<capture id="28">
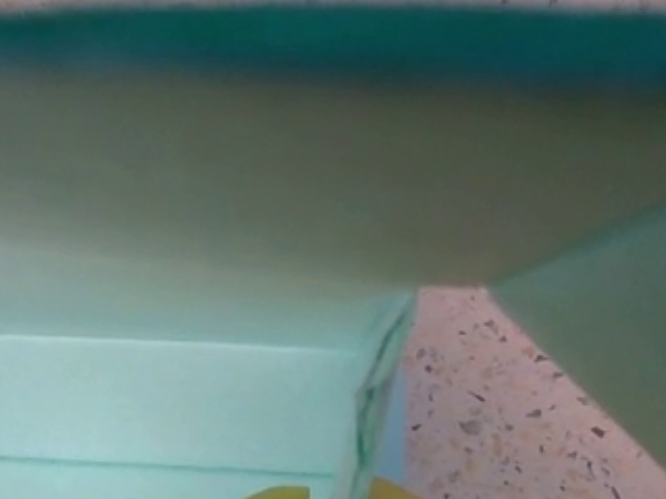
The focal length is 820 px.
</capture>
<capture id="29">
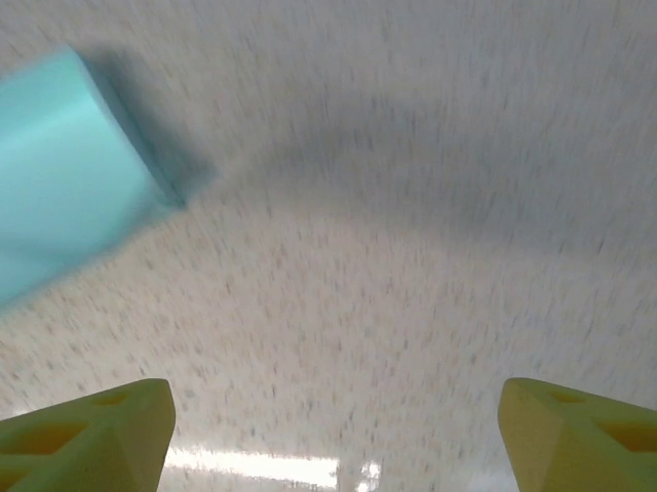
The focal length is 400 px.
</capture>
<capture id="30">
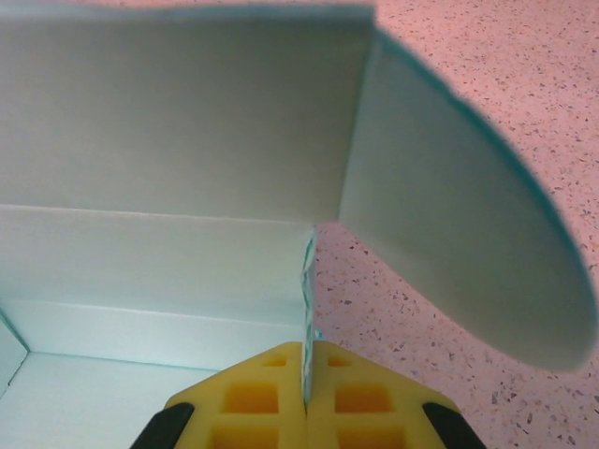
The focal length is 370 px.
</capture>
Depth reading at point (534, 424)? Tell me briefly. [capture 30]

About 0.165 metres.

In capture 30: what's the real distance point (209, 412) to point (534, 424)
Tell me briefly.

Around 0.170 metres.

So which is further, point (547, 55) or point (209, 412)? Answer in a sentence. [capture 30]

Point (547, 55) is the more distant one.

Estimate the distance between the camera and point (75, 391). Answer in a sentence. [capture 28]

I'd say 0.163 metres.

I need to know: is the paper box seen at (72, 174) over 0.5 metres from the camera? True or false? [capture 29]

false

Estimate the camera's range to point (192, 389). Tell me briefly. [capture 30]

Looks like 0.069 metres.

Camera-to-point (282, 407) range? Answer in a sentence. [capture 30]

It's 0.063 metres away.

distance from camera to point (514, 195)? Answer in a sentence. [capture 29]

It's about 0.299 metres away.

